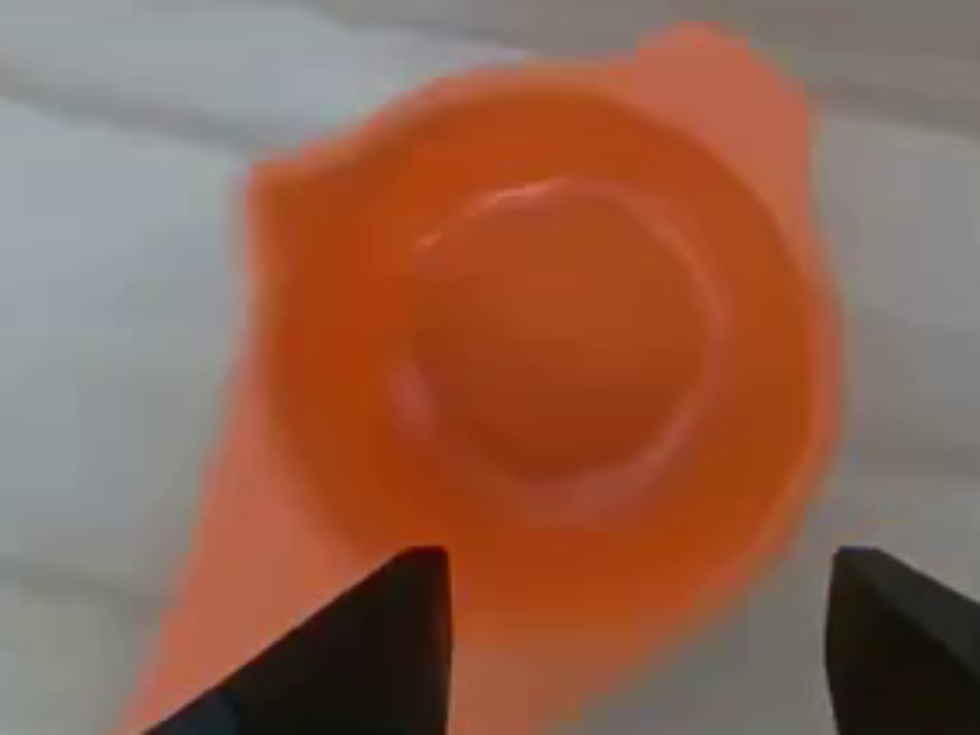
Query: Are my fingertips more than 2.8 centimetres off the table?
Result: Yes
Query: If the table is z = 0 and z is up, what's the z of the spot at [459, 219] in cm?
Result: 0.0 centimetres
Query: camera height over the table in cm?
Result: 14.6 centimetres
